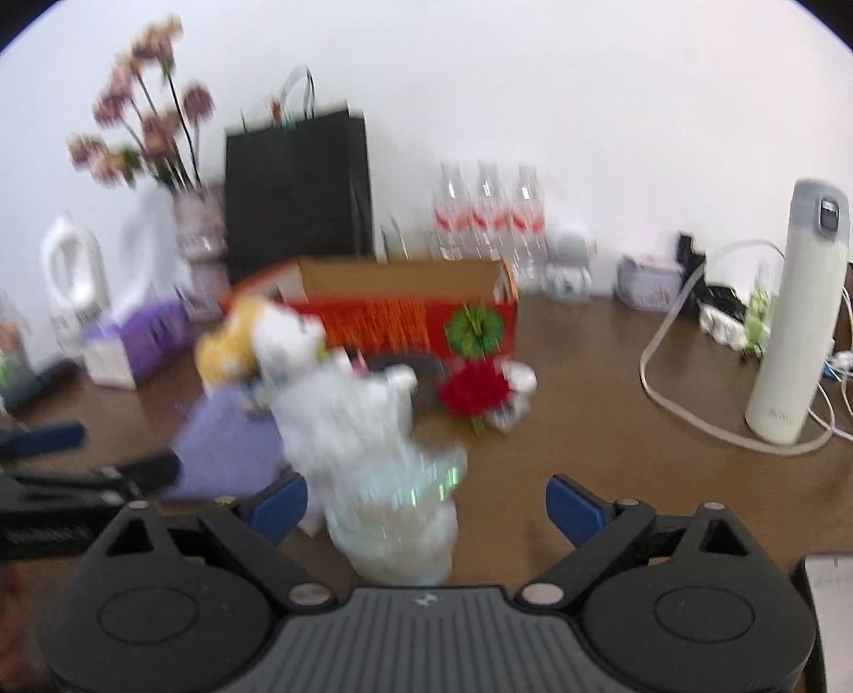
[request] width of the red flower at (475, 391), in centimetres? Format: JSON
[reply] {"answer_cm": 5.3}
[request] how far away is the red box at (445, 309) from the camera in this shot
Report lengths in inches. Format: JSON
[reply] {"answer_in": 15.0}
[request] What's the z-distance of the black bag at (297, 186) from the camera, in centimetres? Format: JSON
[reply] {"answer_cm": 56.2}
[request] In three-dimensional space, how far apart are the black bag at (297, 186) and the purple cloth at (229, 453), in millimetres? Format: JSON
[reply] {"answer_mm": 480}
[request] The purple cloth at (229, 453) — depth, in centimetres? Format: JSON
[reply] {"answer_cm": 26.7}
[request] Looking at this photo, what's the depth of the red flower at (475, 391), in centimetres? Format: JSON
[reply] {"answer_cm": 30.7}
